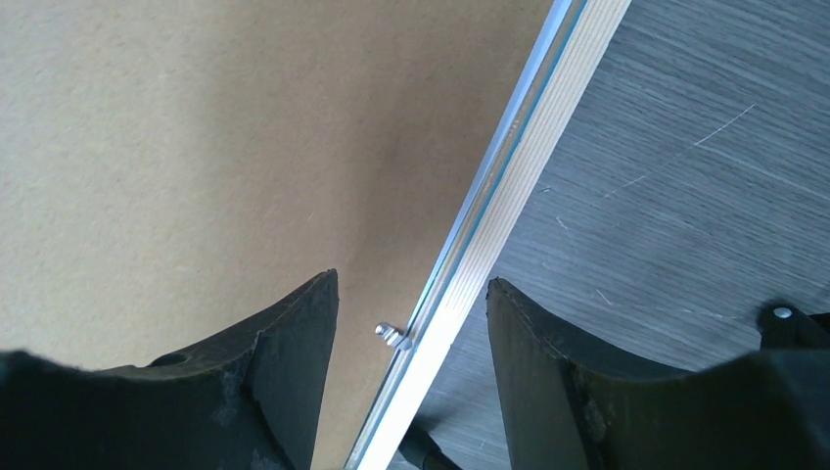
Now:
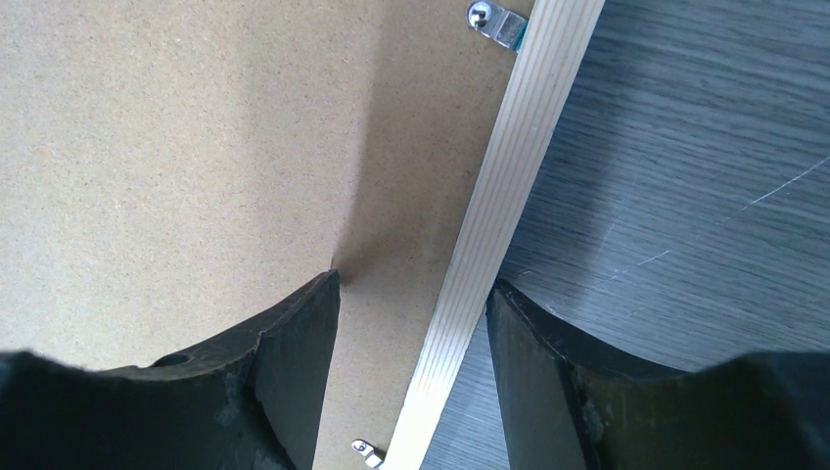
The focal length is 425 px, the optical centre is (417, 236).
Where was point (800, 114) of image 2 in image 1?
[723, 87]
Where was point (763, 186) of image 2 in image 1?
[702, 133]
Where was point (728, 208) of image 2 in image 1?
[681, 147]
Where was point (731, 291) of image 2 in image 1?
[679, 207]
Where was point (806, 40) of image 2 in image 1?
[729, 42]
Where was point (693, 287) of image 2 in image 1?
[656, 204]
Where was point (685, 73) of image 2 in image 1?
[663, 53]
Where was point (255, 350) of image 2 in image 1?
on the gripper
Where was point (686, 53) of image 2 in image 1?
[665, 40]
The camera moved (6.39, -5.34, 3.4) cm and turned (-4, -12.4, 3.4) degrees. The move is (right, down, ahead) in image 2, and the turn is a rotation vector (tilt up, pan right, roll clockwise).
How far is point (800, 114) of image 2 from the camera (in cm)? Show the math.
In image 1: (723, 87)
Lens distortion: small
With the camera's turn undone = (723, 87) rotated by (4, 12.4, -3.4) degrees = (893, -10)
Shift in y = -10 - 114 = -124 px
Pixels from centre = -10 - 236 = -246 px
Depth = (focal length · move down - pixels from centre · move ahead) / shift = (425 · (-5.34) - (-246) · 3.4) / (-124) = (-2269.5 - (-836.4)) / (-124) = -1433.1 / (-124) = 11.6 cm
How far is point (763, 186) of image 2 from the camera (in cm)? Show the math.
In image 1: (702, 133)
Lens distortion: small
With the camera's turn undone = (702, 133) rotated by (4, 12.4, -3.4) degrees = (861, 53)
Shift in y = 53 - 186 = -133 px
Pixels from centre = 53 - 236 = -183 px
Depth = (focal length · move down - pixels from centre · move ahead) / shift = (425 · (-5.34) - (-183) · 3.4) / (-133) = (-2269.5 - (-622.2)) / (-133) = -1647.3 / (-133) = 12.4 cm
